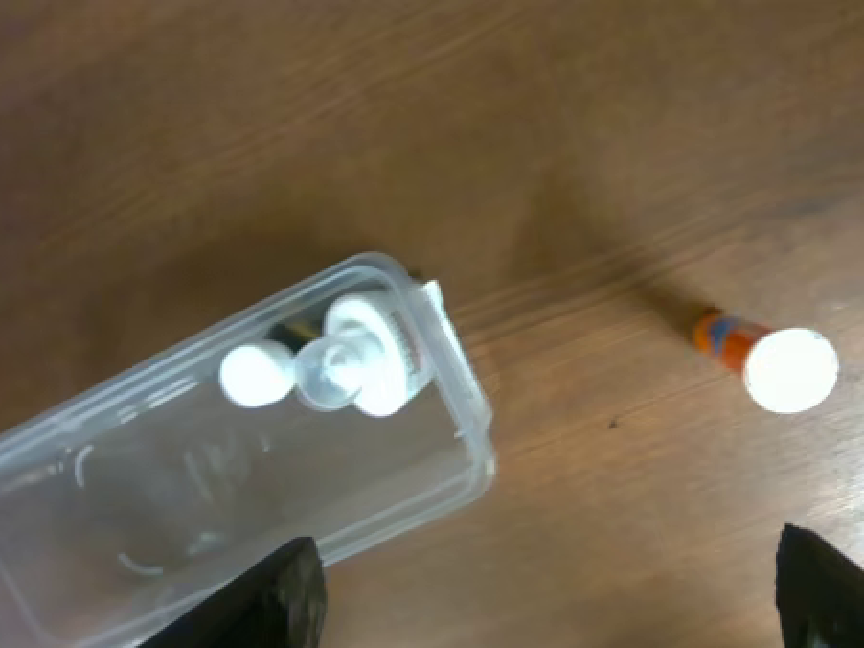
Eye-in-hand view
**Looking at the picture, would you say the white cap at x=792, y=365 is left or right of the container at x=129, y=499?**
Right.

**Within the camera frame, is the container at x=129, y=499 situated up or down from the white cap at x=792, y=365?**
Down.

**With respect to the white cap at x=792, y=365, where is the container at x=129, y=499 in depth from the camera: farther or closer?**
Farther.

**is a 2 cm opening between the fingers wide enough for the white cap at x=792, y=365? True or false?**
False.

